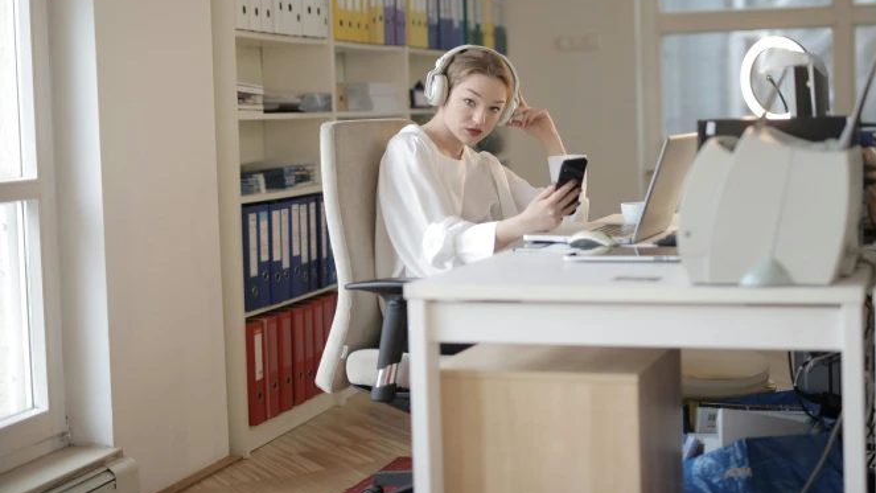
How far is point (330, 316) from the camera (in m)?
3.836
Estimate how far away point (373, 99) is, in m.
4.219
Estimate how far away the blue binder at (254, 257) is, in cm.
344.7
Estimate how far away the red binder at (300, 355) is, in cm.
366.2
